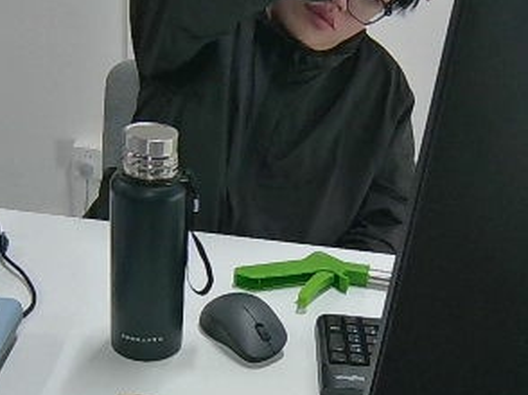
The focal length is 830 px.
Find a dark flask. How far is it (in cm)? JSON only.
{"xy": [148, 185], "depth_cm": 73.4}
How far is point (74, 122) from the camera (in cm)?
224.7
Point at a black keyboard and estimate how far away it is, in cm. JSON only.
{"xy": [347, 338], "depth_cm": 86.4}
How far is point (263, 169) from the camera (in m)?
1.181
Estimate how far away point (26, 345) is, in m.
0.810
